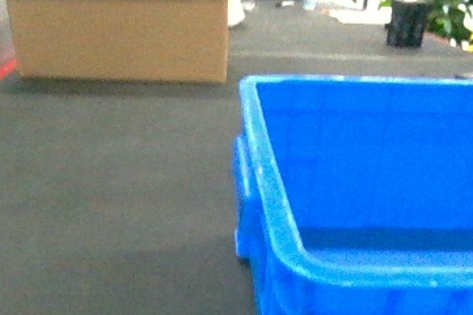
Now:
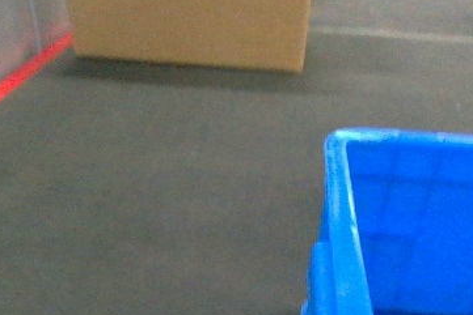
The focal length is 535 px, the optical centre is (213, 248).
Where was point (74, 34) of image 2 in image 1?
[18, 58]
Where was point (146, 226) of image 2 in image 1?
[100, 191]
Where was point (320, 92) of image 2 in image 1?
hidden
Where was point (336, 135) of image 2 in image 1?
[247, 78]
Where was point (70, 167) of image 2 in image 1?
[27, 155]
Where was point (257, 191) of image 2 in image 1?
[193, 164]
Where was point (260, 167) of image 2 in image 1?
[194, 149]
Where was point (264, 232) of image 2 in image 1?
[200, 189]
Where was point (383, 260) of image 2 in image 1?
[293, 182]
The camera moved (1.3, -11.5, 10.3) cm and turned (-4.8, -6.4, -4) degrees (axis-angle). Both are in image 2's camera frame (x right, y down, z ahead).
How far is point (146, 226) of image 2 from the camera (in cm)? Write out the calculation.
Same point in image 1: (100, 191)
Lens distortion: small
Without the rotation = (100, 191) rotated by (4.8, 6.4, 4) degrees = (166, 141)
Parallax in y = 141 - 226 = -85 px
Pixels from centre = 141 - 248 = -107 px
Depth = (focal length · move down - pixels from centre · move ahead) / parallax = (535 · (-11.5) - (-107) · 10.3) / (-85) = (-6152.5 - (-1102.1)) / (-85) = -5050.4 / (-85) = 59.4 cm
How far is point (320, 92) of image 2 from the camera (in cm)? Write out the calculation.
Same point in image 1: hidden, so can't triangulate
Estimated depth ≈ 94.9 cm
